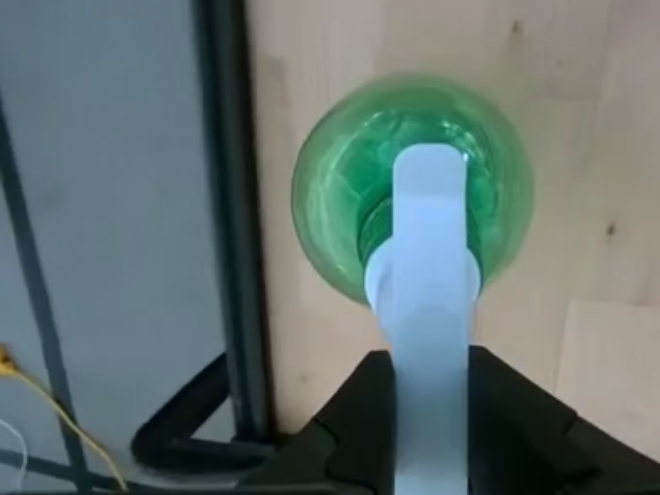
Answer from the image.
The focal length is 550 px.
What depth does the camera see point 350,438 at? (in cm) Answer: 6.8 cm.
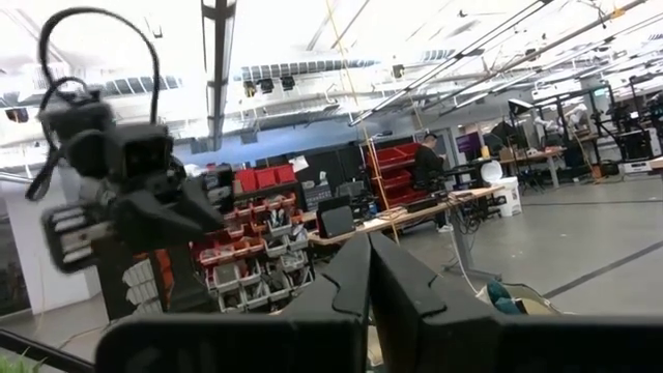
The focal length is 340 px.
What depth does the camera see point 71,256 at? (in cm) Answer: 27.4 cm.
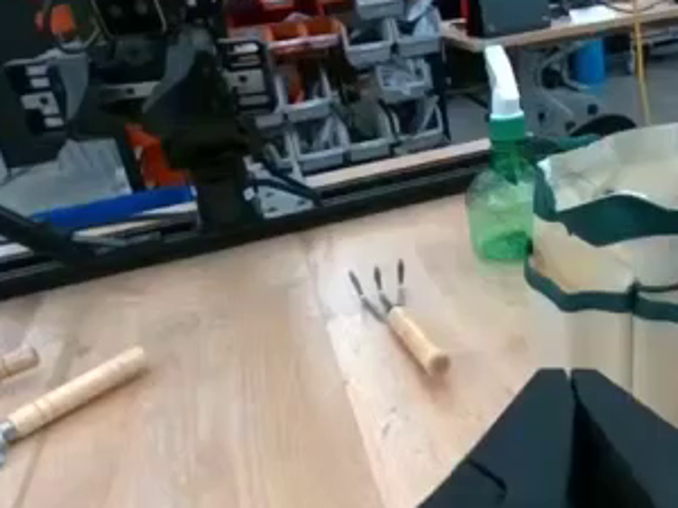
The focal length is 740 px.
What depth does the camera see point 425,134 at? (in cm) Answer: 245.1 cm.
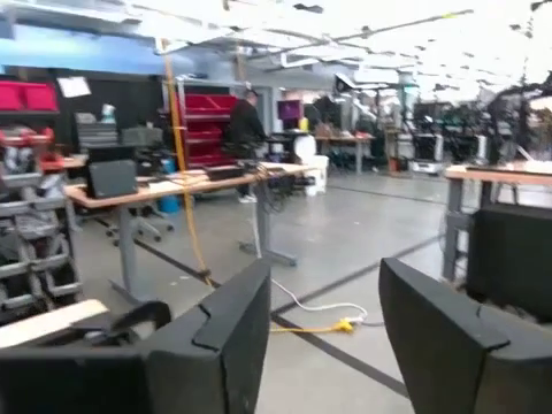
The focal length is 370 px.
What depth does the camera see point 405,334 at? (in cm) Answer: 8.3 cm.
